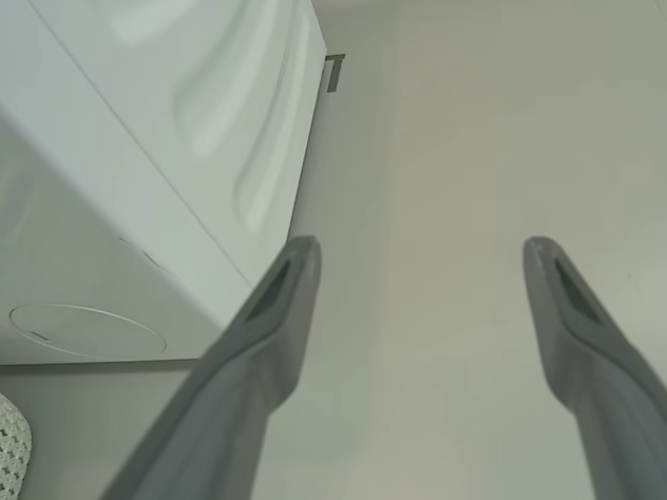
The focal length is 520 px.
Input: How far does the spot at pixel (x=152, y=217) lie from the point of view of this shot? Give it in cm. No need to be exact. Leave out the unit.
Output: 33
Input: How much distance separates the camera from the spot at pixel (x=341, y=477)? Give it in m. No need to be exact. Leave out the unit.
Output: 0.42
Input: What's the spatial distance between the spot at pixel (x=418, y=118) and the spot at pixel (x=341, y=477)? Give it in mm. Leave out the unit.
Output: 428
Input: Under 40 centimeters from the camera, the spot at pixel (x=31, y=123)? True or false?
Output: True
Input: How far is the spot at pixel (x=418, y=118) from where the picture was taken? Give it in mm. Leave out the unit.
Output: 647
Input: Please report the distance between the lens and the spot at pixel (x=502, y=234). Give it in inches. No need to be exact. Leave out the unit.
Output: 20
